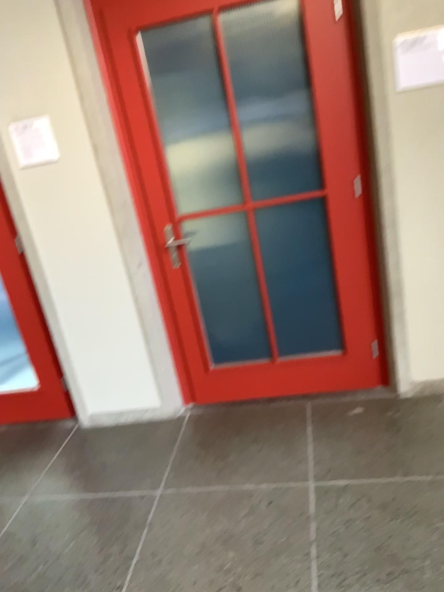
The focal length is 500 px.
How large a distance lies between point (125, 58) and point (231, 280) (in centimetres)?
170

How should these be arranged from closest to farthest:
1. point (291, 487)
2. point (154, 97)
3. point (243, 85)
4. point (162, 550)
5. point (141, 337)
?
point (162, 550)
point (291, 487)
point (243, 85)
point (141, 337)
point (154, 97)

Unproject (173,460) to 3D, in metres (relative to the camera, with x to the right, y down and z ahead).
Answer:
(-0.24, 0.82, 2.46)

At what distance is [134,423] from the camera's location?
2.86m

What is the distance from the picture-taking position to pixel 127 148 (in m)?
2.49

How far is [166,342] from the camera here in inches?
110

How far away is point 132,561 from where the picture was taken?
1.91 metres

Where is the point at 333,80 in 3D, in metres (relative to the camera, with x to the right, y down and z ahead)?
(0.50, -0.96, 2.24)

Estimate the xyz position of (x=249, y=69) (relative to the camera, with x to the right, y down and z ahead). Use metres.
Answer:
(0.12, -1.04, 2.30)

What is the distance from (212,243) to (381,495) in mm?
2077

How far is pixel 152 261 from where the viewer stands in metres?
2.65

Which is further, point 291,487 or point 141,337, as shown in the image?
point 141,337

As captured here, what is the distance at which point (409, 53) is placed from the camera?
211 cm

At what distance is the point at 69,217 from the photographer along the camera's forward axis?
2.56 metres

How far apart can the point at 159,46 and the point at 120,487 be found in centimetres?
273

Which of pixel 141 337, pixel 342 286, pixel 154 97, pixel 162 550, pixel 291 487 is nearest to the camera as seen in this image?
pixel 162 550

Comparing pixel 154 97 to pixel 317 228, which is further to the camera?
pixel 154 97

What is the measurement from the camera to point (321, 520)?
1928mm

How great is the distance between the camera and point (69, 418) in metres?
3.08

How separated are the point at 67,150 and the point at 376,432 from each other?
203cm

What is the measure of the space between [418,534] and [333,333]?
3.58 ft

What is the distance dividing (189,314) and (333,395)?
91 cm

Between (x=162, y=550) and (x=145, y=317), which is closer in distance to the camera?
(x=162, y=550)
